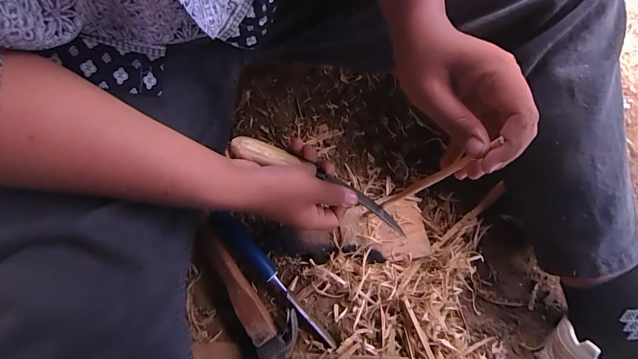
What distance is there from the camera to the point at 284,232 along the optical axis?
1.486 ft

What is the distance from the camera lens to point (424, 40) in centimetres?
27.3

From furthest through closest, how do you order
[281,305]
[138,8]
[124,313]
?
[281,305] → [124,313] → [138,8]

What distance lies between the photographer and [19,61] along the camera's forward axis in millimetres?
236

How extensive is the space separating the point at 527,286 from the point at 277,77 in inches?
17.86

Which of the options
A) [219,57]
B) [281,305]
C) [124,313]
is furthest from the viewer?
[281,305]

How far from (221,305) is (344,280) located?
0.16 m

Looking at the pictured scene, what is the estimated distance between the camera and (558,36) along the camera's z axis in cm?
32.7

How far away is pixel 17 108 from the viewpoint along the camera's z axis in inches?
8.68

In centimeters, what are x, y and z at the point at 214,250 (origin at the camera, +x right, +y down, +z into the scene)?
(-12.8, 8.6, 42.7)

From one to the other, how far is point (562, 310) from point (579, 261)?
0.14 m

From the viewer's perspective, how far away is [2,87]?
218mm

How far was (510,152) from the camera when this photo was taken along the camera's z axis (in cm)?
24.1

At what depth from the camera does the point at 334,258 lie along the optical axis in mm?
443

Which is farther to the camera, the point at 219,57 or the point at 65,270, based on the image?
the point at 219,57

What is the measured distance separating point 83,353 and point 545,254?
0.48 m

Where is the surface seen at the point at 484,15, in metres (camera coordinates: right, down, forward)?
(0.159, -0.158, 0.337)

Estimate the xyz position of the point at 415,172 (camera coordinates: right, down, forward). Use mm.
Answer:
(134, -10, 485)

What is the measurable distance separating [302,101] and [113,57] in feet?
0.80

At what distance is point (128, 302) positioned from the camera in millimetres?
280

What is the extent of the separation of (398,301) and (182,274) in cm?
26.2

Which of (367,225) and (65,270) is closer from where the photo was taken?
(65,270)

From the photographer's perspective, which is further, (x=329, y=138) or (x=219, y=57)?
(x=329, y=138)
